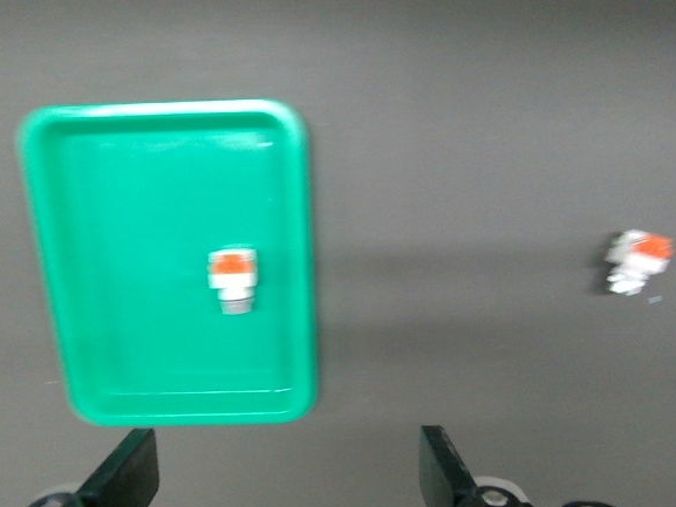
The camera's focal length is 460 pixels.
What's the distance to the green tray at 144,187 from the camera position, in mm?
455mm
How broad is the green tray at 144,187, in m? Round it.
0.27m
